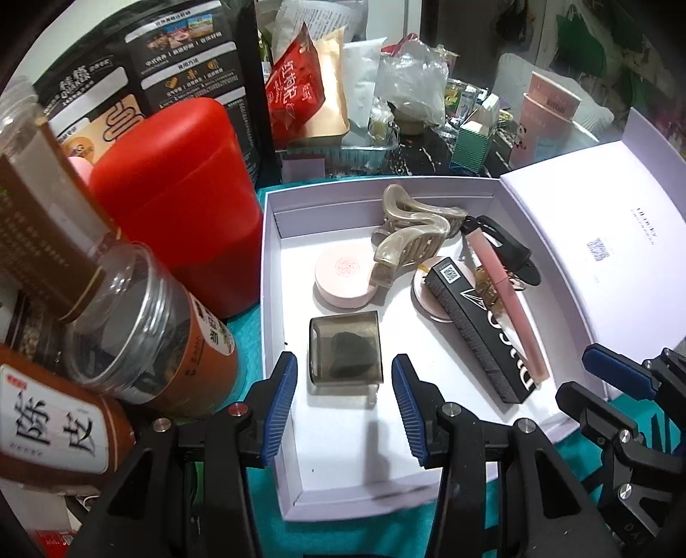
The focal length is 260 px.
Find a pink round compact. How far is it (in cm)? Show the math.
Location: (344, 268)
Endpoints: (315, 278), (370, 274)
Size in pixels = sqrt((370 - 315)**2 + (278 - 274)**2) = 55 px
Actual size ~ 4.1 cm
Distance = focal length * actual size / size in pixels = 260 * 4.1 / 55 = 19.4 cm
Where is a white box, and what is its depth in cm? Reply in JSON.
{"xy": [341, 464], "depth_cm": 14.7}
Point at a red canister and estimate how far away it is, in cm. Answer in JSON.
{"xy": [175, 183], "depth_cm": 10.4}
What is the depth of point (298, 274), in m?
0.220
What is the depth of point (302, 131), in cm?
23.4
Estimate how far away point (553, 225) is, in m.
0.165
